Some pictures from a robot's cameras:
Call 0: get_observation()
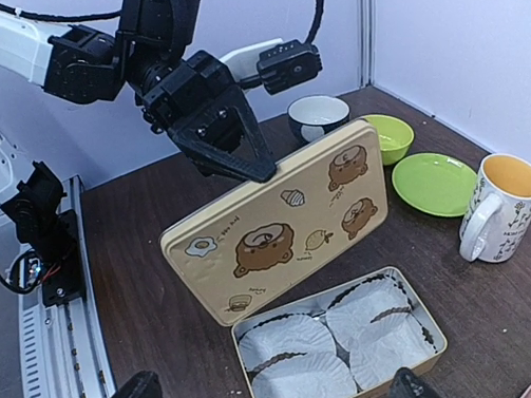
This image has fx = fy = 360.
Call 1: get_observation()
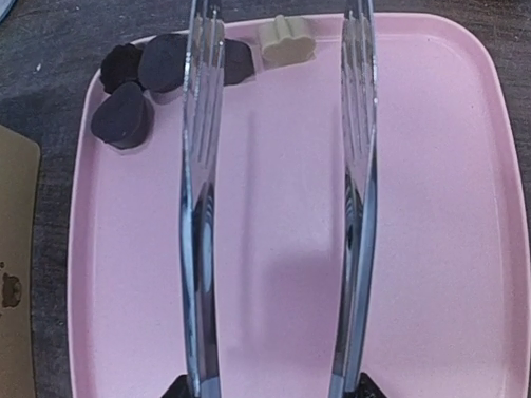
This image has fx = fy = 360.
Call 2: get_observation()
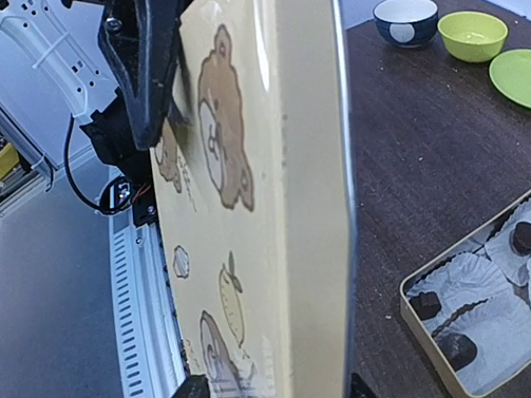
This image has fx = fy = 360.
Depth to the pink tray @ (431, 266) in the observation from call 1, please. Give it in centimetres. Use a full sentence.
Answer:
The pink tray @ (431, 266) in the observation from call 1 is at a depth of 14.7 centimeters.
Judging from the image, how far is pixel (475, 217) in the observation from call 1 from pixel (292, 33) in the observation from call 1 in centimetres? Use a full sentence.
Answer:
Pixel (292, 33) in the observation from call 1 lies at a distance from pixel (475, 217) in the observation from call 1 of about 12.3 centimeters.
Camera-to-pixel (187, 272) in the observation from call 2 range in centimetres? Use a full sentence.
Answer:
The z-distance from the camera to pixel (187, 272) in the observation from call 2 is 13.0 centimeters.
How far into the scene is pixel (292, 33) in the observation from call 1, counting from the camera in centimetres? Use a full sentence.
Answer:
The photo places pixel (292, 33) in the observation from call 1 at a depth of 15.8 centimeters.
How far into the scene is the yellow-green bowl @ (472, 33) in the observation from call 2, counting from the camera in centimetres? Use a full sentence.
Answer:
The yellow-green bowl @ (472, 33) in the observation from call 2 sits 48.3 centimeters from the camera.
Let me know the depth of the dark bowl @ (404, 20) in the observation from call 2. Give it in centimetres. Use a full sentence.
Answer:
The estimated depth of the dark bowl @ (404, 20) in the observation from call 2 from the camera is 48.9 centimeters.
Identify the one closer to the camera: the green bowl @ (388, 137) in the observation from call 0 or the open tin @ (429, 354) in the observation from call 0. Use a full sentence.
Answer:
Out of the green bowl @ (388, 137) in the observation from call 0 and the open tin @ (429, 354) in the observation from call 0, closest to the camera is the open tin.
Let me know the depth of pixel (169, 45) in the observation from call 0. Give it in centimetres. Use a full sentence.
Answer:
The distance from the camera to pixel (169, 45) in the observation from call 0 comes out to 29.1 centimeters.
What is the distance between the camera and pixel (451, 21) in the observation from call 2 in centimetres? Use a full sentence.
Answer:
Pixel (451, 21) in the observation from call 2 appears at a camera distance of 48.2 centimeters.
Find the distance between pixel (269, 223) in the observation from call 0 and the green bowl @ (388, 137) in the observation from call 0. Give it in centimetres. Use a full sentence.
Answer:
The distance from pixel (269, 223) in the observation from call 0 to the green bowl @ (388, 137) in the observation from call 0 is 42.1 centimeters.
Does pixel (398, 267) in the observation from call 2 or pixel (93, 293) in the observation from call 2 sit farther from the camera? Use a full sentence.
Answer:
For pixel (398, 267) in the observation from call 2 versus pixel (93, 293) in the observation from call 2, the deeper object is pixel (93, 293) in the observation from call 2.
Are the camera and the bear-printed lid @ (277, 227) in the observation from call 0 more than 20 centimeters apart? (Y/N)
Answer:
Y
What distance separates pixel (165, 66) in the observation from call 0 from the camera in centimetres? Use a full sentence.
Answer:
Pixel (165, 66) in the observation from call 0 appears at a camera distance of 30.1 centimeters.
